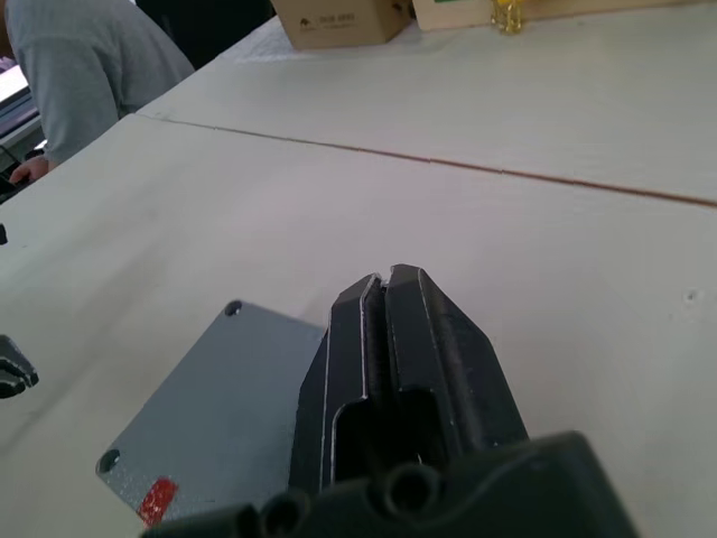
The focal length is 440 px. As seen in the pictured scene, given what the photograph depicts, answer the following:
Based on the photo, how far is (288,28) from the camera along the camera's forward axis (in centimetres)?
53.0

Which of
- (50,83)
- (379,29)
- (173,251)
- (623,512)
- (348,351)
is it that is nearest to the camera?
(623,512)

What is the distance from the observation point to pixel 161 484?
0.113 meters

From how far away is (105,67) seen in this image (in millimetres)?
857

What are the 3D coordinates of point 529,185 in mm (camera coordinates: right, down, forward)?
(96, -46, 246)

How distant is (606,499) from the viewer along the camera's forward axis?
45mm

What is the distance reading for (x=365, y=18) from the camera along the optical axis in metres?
0.459

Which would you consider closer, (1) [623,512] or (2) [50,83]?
(1) [623,512]

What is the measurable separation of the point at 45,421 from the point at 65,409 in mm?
11

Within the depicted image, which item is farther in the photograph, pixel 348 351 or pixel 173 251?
pixel 173 251

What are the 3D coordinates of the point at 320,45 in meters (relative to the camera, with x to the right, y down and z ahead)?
(-0.045, -0.260, 0.513)

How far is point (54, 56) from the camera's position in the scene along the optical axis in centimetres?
80.9

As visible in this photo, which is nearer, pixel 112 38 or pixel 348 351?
pixel 348 351

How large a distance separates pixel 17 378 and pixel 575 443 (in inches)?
9.24

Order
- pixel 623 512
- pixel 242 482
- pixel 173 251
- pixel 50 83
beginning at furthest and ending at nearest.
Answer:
pixel 50 83 → pixel 173 251 → pixel 242 482 → pixel 623 512

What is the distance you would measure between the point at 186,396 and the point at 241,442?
0.088 ft

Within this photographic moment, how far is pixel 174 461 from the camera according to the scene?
11.6 cm

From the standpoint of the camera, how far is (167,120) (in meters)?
0.548

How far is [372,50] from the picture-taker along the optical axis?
0.450m

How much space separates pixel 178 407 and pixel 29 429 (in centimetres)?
17.4

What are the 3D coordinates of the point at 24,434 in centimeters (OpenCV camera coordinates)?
(-18.2, 9.1, 23.5)

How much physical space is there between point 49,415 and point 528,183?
298 millimetres

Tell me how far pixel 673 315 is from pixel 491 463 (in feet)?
0.517
